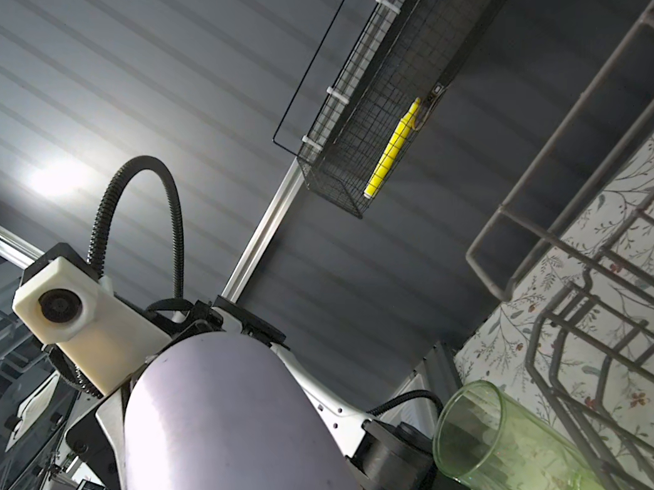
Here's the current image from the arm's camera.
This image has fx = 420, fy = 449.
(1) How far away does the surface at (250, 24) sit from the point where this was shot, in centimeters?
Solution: About 64.7 centimeters
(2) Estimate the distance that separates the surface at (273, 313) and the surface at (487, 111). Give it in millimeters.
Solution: About 475 millimeters
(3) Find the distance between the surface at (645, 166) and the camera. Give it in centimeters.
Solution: About 58.6 centimeters
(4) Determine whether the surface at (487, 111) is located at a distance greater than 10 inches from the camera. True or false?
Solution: True
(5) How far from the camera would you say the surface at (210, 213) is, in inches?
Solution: About 29.0 inches
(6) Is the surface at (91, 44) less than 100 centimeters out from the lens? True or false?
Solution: True
